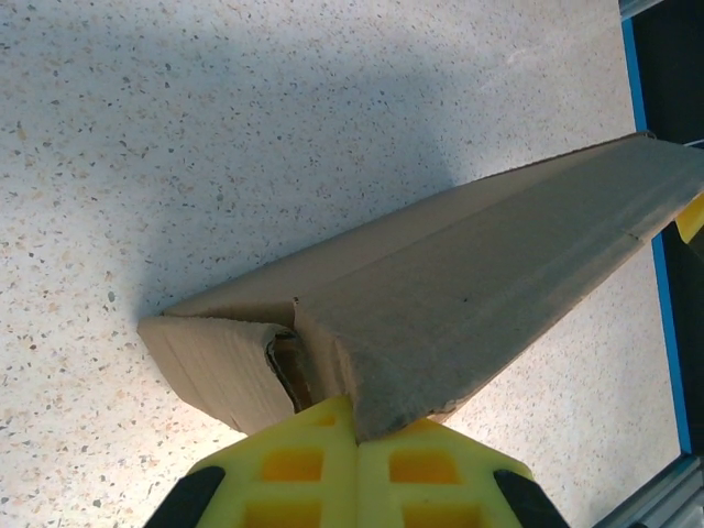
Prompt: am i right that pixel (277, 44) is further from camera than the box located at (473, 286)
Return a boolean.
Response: True

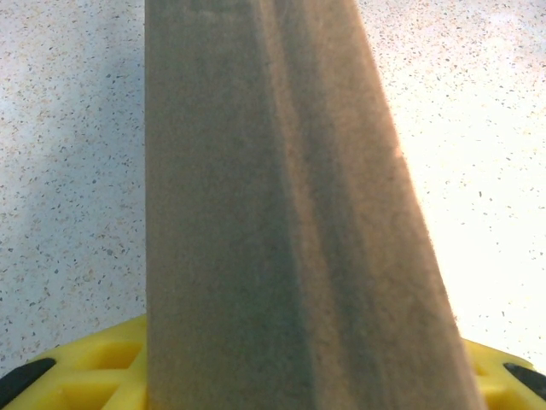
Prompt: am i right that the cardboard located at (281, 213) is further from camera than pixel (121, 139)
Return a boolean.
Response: False

